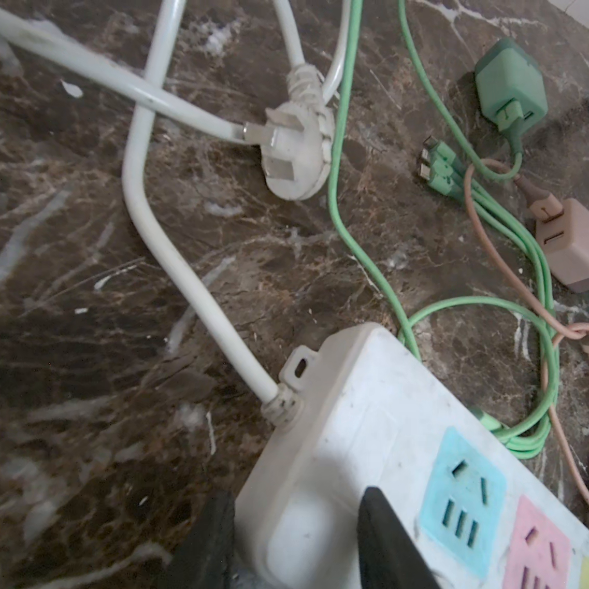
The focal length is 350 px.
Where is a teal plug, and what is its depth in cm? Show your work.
Location: (508, 74)
Opposite edges: (479, 60), (539, 120)
Size in pixels = √((539 - 479)² + (120 - 60)²) = 85 px
True size ≈ 5.8 cm
Depth = focal length · true size / size in pixels = 350 · 5.8 / 85 = 23.9 cm
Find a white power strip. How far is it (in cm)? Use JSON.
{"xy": [380, 428], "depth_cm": 10.7}
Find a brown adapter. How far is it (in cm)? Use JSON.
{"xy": [574, 238], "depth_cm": 21.4}
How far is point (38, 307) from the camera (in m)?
0.100
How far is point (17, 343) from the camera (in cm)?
9.6
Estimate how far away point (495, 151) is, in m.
0.244
